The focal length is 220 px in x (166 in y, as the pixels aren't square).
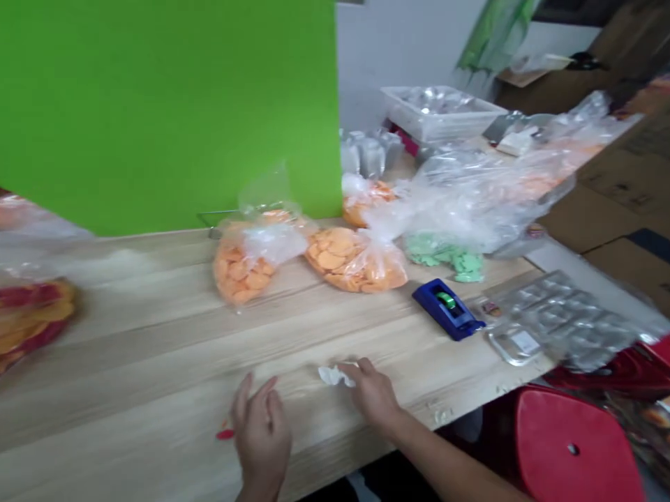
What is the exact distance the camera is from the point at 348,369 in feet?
1.236

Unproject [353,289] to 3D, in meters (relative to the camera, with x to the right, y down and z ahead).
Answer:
(0.044, 0.113, 0.485)

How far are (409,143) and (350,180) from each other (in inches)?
19.42

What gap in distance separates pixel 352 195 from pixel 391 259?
0.907ft

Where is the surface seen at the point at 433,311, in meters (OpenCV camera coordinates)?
(0.203, 0.166, 0.425)

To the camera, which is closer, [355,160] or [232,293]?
[232,293]

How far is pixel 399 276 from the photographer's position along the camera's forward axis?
1.590 ft

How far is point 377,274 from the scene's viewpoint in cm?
45.7

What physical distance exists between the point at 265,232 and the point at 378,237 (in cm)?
24.0

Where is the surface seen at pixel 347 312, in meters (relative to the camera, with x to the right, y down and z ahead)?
(0.030, 0.178, 0.484)

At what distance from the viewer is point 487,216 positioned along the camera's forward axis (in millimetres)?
421

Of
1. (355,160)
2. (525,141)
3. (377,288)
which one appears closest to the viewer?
(377,288)

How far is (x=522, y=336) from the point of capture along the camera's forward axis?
1.226 feet

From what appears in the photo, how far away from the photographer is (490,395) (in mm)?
352

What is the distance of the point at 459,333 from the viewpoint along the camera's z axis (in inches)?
15.65

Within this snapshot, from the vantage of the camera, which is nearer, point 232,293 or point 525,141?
point 232,293

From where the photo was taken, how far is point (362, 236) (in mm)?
508

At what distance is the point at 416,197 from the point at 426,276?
0.836 feet

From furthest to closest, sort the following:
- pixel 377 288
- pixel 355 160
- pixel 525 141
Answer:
pixel 525 141, pixel 355 160, pixel 377 288

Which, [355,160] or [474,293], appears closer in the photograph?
[474,293]

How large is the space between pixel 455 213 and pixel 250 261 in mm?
429

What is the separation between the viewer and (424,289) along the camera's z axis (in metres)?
0.432

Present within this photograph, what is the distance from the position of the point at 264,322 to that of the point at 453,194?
1.685 ft
